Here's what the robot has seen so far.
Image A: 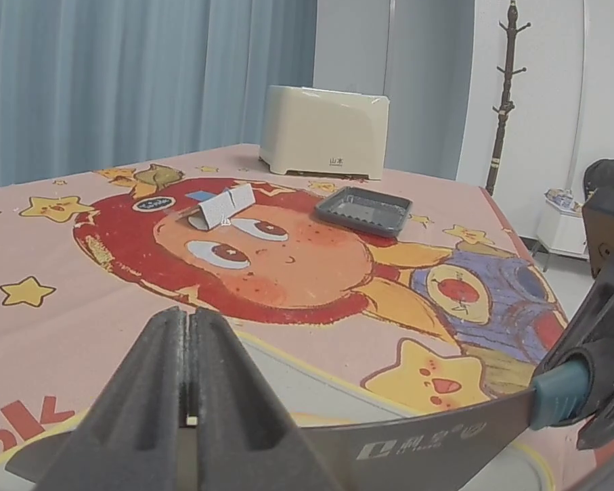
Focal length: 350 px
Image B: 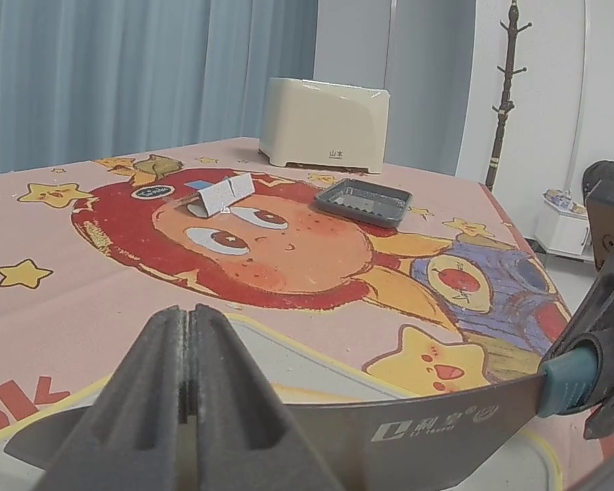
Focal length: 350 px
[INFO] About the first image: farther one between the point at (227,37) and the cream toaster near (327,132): The point at (227,37).
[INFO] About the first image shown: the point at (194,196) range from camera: 44 cm.
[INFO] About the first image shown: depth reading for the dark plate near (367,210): 50 cm.
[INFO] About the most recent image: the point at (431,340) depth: 24 cm.
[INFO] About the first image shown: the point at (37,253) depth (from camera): 23 cm.
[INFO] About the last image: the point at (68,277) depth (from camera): 20 cm.
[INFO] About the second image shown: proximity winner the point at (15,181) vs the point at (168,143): The point at (15,181).
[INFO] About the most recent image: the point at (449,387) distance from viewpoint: 20 cm.
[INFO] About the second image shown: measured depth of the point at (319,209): 44 cm.
